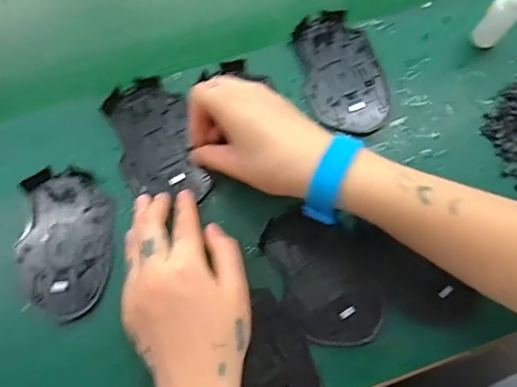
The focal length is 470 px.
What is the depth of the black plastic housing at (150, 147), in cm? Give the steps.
Endpoints: (155, 76), (198, 203)
True size ≈ 11.3 cm
Size in the image = √((198 - 155)² + (203 - 76)²) = 134 px
Distance = focal length × true size / size in the image = 470 × 11.3 / 134 = 39.6 cm
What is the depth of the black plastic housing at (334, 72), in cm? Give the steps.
Endpoints: (320, 12), (363, 135)
True size ≈ 11.5 cm
Size in the image = √((363 - 320)² + (135 - 12)²) = 130 px
Distance = focal length × true size / size in the image = 470 × 11.5 / 130 = 41.6 cm
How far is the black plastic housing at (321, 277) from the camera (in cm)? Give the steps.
Endpoints: (289, 210), (356, 345)
True size ≈ 11.7 cm
Size in the image = √((356 - 289)² + (345 - 210)²) = 151 px
Distance = focal length × true size / size in the image = 470 × 11.7 / 151 = 36.4 cm
